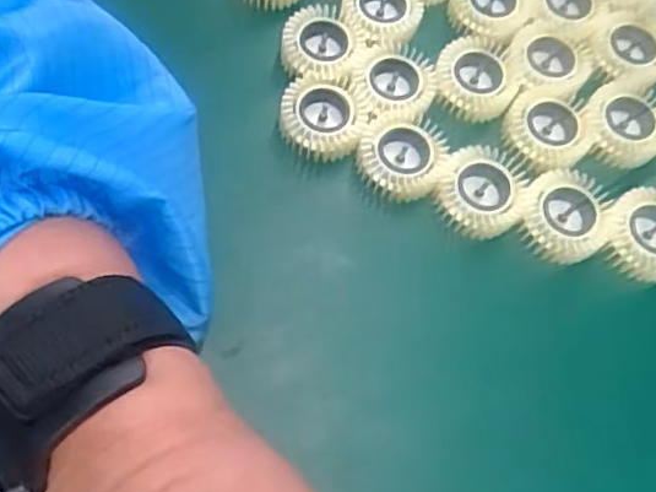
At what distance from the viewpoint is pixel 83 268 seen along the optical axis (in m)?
0.179

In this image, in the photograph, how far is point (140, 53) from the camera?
220 millimetres

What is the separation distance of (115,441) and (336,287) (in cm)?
11.3

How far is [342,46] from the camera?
289 mm

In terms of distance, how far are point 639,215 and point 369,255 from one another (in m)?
0.099

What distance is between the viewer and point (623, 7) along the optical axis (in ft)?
1.034

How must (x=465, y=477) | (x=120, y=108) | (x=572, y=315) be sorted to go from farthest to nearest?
(x=572, y=315) → (x=465, y=477) → (x=120, y=108)

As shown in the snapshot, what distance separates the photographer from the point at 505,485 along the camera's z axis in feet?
0.770

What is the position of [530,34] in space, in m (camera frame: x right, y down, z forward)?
(0.081, -0.085, 0.302)

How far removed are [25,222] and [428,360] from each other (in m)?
0.136

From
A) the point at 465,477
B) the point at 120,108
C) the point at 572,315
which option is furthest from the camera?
the point at 572,315

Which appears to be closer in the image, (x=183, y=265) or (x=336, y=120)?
(x=183, y=265)

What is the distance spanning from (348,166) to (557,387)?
0.349 feet

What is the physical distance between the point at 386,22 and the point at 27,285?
18.6 centimetres

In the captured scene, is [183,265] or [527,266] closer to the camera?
[183,265]

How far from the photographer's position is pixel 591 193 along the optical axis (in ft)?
0.898

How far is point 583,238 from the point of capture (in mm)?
269

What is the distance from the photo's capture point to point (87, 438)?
0.514ft

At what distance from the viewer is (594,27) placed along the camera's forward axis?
30.8cm

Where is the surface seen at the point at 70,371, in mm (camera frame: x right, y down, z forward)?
(-55, 27, 152)

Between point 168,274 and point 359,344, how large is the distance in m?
0.073

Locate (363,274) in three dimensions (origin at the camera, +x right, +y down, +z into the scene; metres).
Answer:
(0.012, 0.010, 0.256)

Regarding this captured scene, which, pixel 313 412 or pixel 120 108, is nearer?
pixel 120 108
